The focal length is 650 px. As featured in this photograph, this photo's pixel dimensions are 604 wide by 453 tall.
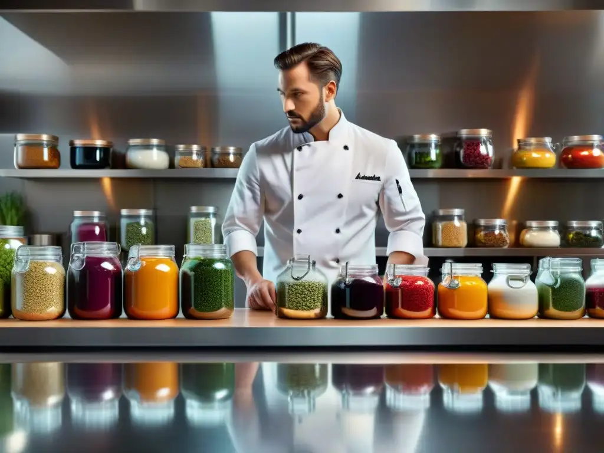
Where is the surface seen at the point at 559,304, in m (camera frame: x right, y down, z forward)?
(0.52, 0.16, 1.31)

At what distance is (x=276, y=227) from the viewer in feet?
7.57

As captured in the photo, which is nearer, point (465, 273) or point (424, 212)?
point (465, 273)

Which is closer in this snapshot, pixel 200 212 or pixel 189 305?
pixel 189 305

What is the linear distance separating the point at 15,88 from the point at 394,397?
2804mm

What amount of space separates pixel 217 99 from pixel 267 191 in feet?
3.28

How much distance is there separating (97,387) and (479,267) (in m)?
0.79

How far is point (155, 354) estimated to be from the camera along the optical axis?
44.8 inches

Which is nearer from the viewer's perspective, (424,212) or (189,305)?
(189,305)

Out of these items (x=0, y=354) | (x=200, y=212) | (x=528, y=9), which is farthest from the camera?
(x=200, y=212)

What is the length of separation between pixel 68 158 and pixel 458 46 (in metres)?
1.90

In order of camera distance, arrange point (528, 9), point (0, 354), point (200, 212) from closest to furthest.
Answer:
point (0, 354), point (528, 9), point (200, 212)

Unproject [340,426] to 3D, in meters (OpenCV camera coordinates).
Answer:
(0.04, 0.23, 0.74)

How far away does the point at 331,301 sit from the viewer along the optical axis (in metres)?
1.33

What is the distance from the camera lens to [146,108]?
3.06 meters

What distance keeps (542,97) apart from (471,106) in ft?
1.14

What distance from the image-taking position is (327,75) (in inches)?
79.3

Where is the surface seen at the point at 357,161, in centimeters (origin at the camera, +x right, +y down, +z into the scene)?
(19, -23, 228)

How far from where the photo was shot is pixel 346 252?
2.26m

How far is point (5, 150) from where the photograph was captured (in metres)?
3.09

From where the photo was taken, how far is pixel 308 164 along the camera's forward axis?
7.27ft

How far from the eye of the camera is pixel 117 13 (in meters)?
3.03

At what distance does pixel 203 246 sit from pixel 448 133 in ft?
6.70
